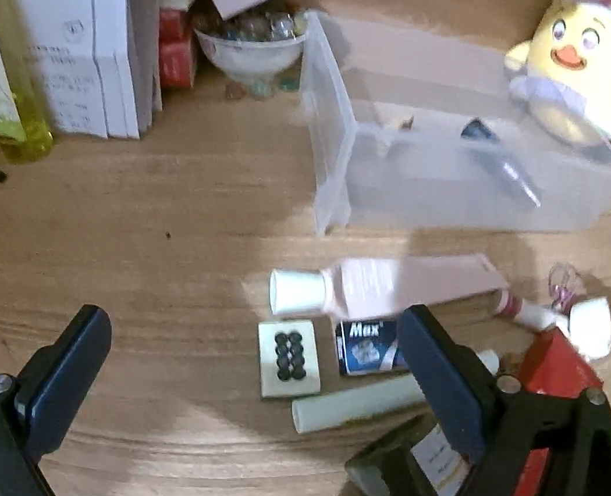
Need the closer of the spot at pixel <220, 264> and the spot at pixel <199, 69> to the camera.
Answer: Pretty sure it's the spot at pixel <220, 264>.
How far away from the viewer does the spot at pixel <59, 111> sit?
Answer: 20.9 cm or so.
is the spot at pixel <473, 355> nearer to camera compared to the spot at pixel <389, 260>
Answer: yes
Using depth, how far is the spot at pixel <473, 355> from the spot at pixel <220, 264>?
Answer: That's roughly 13.9 cm.
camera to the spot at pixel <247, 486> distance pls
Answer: Around 12.7 cm.
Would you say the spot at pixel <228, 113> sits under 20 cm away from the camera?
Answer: no
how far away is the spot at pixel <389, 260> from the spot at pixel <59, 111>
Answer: ~25.5 cm
